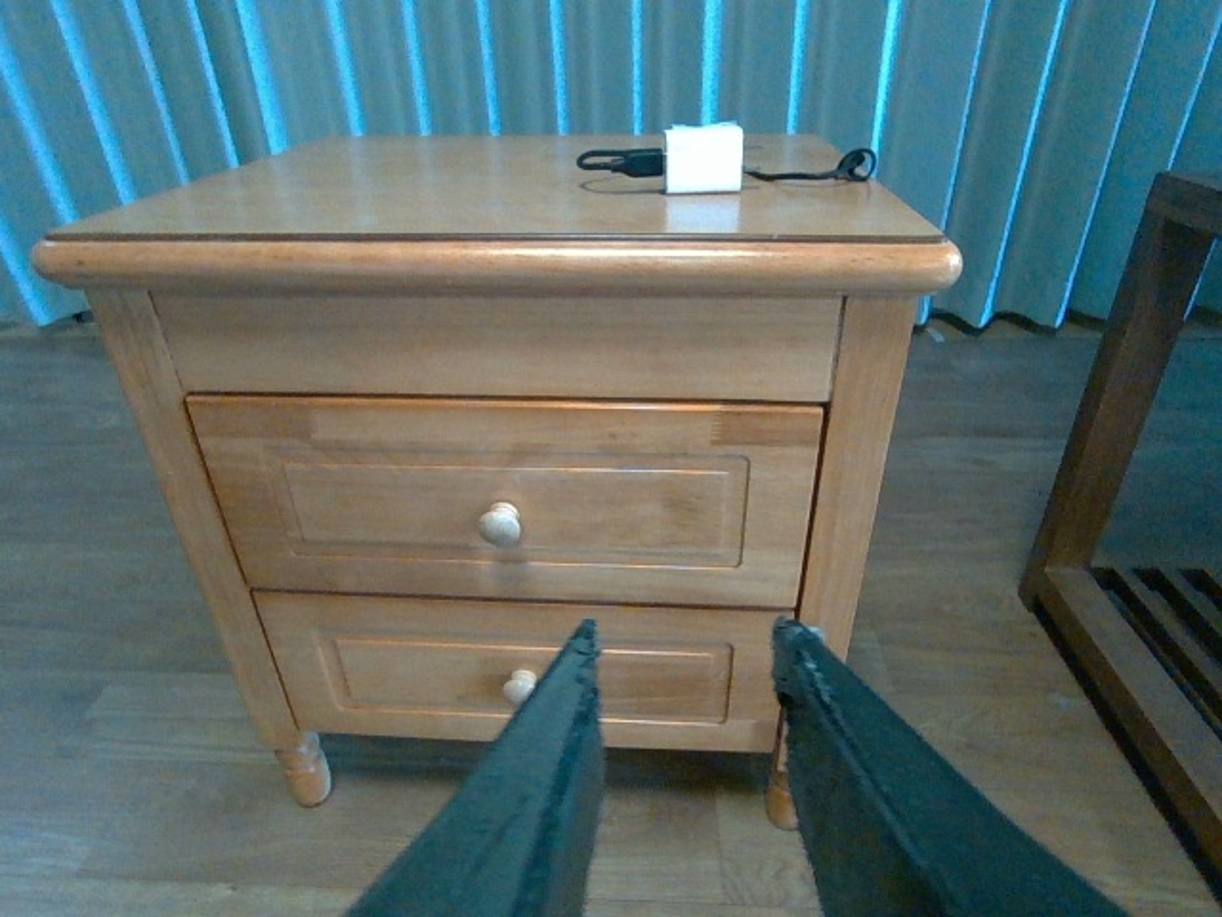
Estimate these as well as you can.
**Question:** To lose sight of the bottom drawer at pixel x=375, y=667 as quickly as possible by panning, which way should the camera go, right or left?
**Answer:** right

**Question:** Say someone nudges the bottom drawer at pixel x=375, y=667 straight toward the middle of the picture. Would it slide right or left?
**Answer:** right

